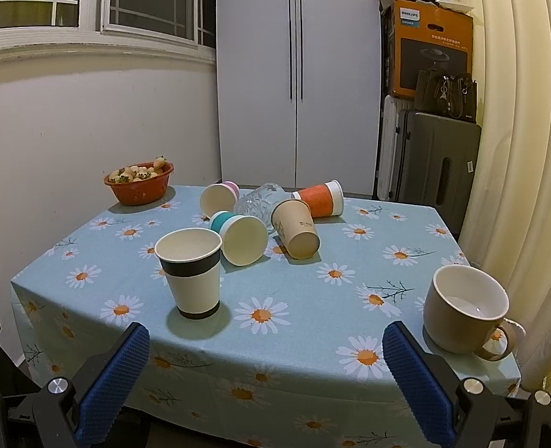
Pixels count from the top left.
Of the two, the spot at pixel <231, 343> and the spot at pixel <438, 35>, the one nearest the camera is the spot at pixel <231, 343>.
Of the spot at pixel <164, 371> and the spot at pixel <224, 78>, the one sitting further away is the spot at pixel <224, 78>.
From the viewpoint of this photo, the spot at pixel <158, 77> is 115.1 centimeters away.
The distance of the spot at pixel <158, 33> from the spot at pixel <231, 343> is about 136.5 centimeters.
